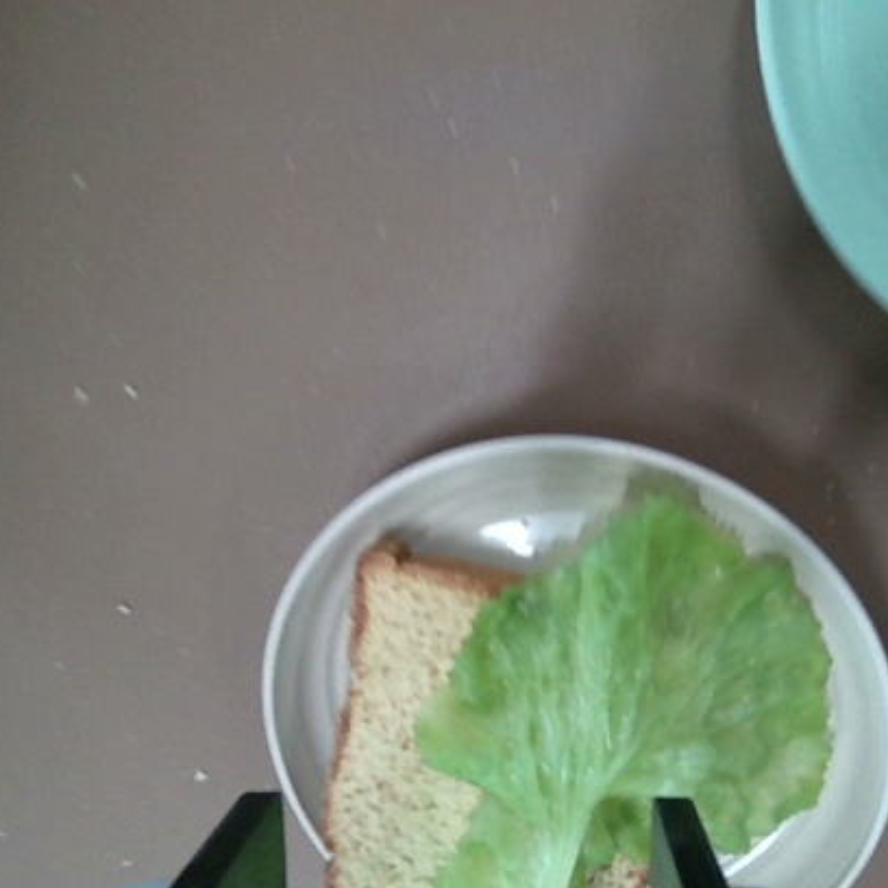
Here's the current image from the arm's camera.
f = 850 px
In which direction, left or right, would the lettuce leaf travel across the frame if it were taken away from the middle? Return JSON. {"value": "right"}
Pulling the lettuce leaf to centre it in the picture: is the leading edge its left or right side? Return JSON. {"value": "left"}
